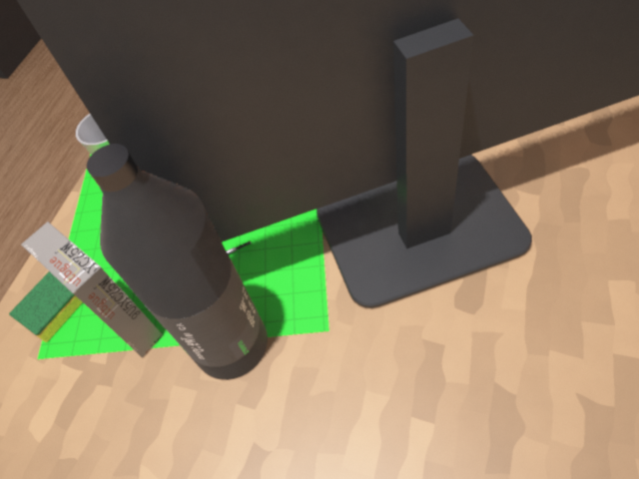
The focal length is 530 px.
For the sponge seen at column 46, row 307 and the monitor seen at column 354, row 110, which is farther from the camera? The sponge.
In terms of depth, which comes first from the camera: the spot at pixel column 602, row 342 or the bottle seen at column 177, row 264? The bottle seen at column 177, row 264.
I'm trying to figure out if the spot at pixel column 187, row 15 or the box seen at column 93, row 287 is closer to the camera. Which? The spot at pixel column 187, row 15.
How far away does the spot at pixel column 438, row 61 sit from the point where this was shot? No need to be exact. 43 centimetres.
Calculate the distance from the monitor seen at column 354, row 110 to the sponge seen at column 46, row 307. No need to be exact. 45 centimetres.
Checking: how far is the spot at pixel column 52, row 369 from my camera right now? No need to be exact. 62 centimetres.
Please report the distance between the lens and the spot at pixel column 207, row 358. No need to be exact. 53 centimetres.
How far apart, point to point, are the bottle seen at column 177, row 264 and the spot at pixel column 620, row 85? No need to be exact. 48 centimetres.
